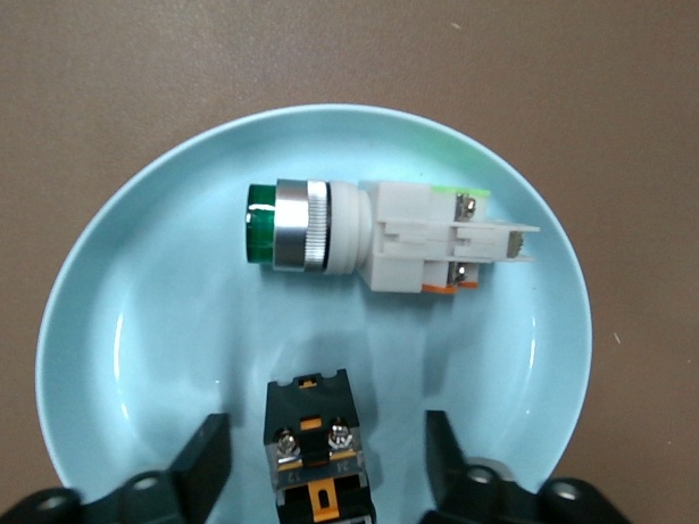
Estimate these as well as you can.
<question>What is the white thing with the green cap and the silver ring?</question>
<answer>It looks like an electrical push button or indicator light for a control panel.</answer>
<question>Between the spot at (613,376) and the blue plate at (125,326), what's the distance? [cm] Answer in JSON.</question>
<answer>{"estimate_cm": 19.3}</answer>
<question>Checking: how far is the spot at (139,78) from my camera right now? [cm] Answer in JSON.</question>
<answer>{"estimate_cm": 13.4}</answer>
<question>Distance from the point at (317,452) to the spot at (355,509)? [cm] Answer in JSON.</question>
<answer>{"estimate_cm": 2.2}</answer>
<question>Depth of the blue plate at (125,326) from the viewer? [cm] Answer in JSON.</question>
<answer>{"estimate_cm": 14.4}</answer>
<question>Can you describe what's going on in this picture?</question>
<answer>A light blue plate sits on a brown surface, holding a white electrical part with a green cap and a black electrical part with orange pieces and metal screws. Two black gripper fingers reach in from the bottom of the view.</answer>
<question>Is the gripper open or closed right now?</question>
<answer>It is open.</answer>
